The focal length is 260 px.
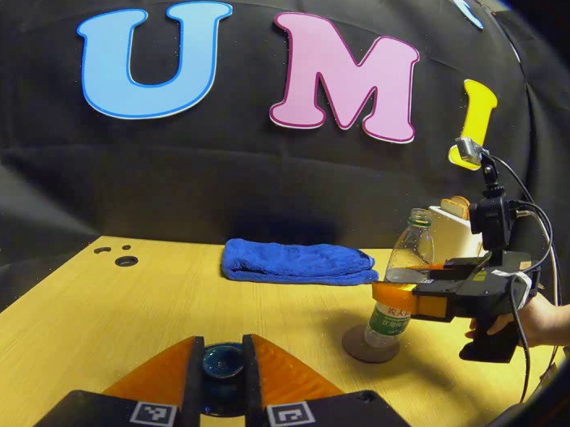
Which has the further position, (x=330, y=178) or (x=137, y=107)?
(x=330, y=178)

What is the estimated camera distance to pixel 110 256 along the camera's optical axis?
1.623 ft

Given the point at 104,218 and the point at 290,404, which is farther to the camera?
the point at 104,218

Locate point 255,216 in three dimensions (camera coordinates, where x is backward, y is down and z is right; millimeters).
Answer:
(-597, 9, -69)

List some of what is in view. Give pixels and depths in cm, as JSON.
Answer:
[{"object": "pale wooden counter", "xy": [87, 321], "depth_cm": 27.5}, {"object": "teacup lid", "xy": [222, 361], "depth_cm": 9.8}, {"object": "blue towel", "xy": [294, 261], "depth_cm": 57.9}]

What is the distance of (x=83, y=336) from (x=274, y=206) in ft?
1.582

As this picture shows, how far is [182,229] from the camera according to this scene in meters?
0.590

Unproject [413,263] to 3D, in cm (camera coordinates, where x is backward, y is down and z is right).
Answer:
(-27.3, 6.3, 15.6)

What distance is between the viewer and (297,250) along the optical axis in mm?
638

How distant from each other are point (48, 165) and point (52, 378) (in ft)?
1.794

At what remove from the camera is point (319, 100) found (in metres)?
0.483

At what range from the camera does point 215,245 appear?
2.078 feet

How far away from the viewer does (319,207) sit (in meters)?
0.607

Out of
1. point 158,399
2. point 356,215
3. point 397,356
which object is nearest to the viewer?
point 158,399

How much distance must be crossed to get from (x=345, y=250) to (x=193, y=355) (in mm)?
566

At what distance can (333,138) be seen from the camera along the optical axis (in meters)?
0.529

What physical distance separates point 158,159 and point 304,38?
1.409 ft

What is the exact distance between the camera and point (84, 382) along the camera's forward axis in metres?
0.167
